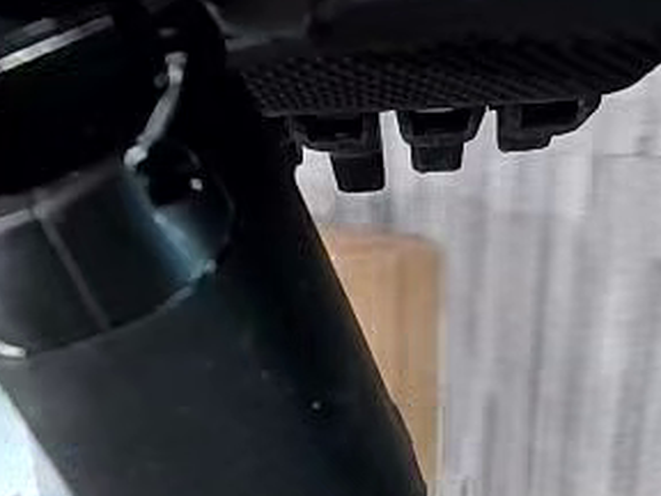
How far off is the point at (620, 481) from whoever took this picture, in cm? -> 69.6 centimeters
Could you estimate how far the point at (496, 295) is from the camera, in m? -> 0.818 meters
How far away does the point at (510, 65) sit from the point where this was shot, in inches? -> 2.8 inches
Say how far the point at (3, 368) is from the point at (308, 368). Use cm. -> 2.5 centimeters
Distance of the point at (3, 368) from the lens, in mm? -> 58 millimeters
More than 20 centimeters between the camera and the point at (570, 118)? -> no
